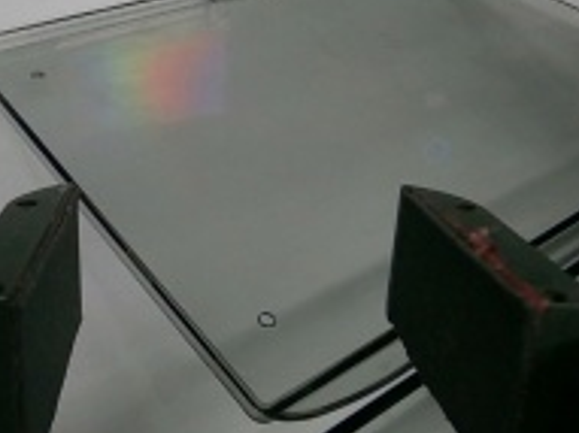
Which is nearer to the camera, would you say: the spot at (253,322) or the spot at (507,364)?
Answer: The nearer one is the spot at (507,364).
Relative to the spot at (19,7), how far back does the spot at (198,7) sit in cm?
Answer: 2.7 centimetres.
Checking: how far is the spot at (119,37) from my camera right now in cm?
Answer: Depth: 18.2 centimetres.
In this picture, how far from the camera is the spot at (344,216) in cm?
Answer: It's roughly 17.9 centimetres from the lens.
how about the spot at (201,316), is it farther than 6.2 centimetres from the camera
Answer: Yes
